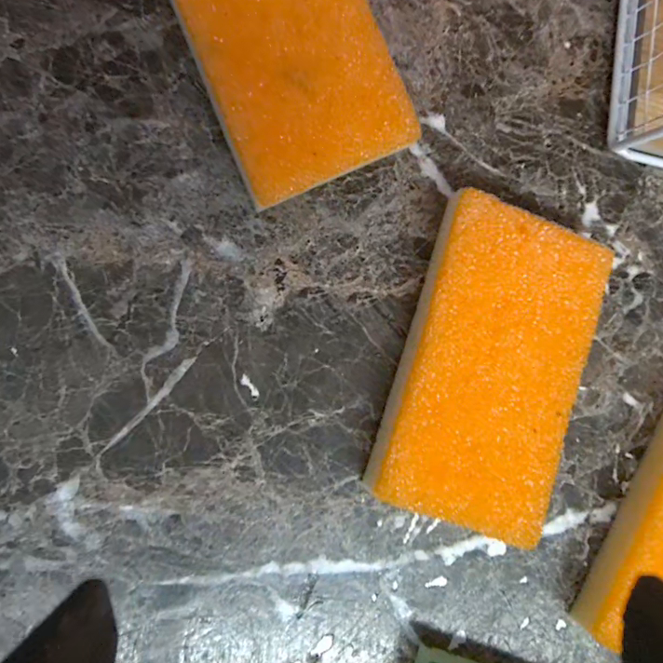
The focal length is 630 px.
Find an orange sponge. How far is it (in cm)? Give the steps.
Location: (466, 456)
Endpoints: (448, 521), (540, 219)
Apparent size = √((540 − 448)² + (521 − 219)²) = 316 px
Real size ≈ 11.4 cm
Depth = focal length × real size ÷ apparent size = 630 × 11.4 ÷ 316 = 22.7 cm
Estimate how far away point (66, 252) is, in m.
0.229
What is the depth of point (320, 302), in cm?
24.8
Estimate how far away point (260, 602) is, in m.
0.235
